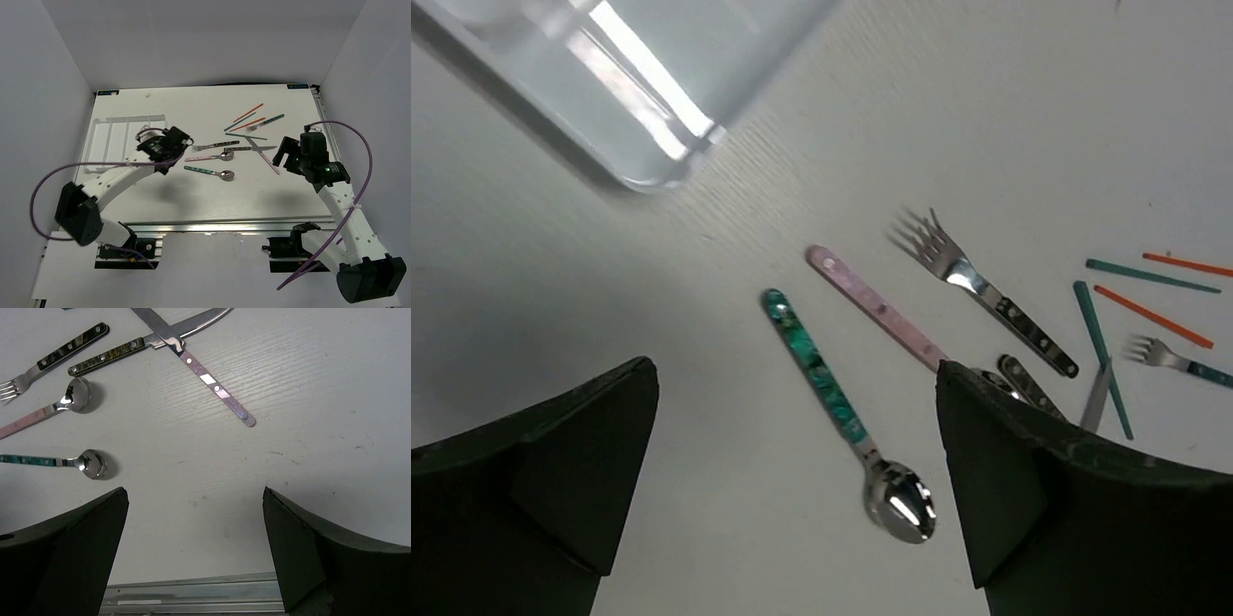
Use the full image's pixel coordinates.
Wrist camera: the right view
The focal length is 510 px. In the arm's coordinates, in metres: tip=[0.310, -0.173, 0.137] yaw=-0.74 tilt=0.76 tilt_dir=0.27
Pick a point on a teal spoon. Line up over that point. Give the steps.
Teal spoon: pixel (842, 410)
Spot straight below the gripper: (691, 287)
Offset right in the image ≈ 0.084 m
Offset up in the image ≈ -0.083 m
Image right, in the arm's axes = (cos(yaw), sin(yaw)) = (cos(-0.74), sin(-0.74)) = (0.738, -0.674)
Image up, in the arm's axes = (-sin(yaw), cos(yaw)) = (0.674, 0.738)
Move = offset right * image right + offset up * image up = 0.084 * (0.738, -0.674) + (-0.083) * (0.674, 0.738) = (0.006, -0.118) m
Goal = tip + move = (0.310, -0.173) + (0.006, -0.118) = (0.316, -0.291) m
Length of the move = sqrt(0.006^2 + (-0.118)^2) = 0.118 m
Lined up before moving (within 0.02 m)? 0.118 >= 0.02, so no
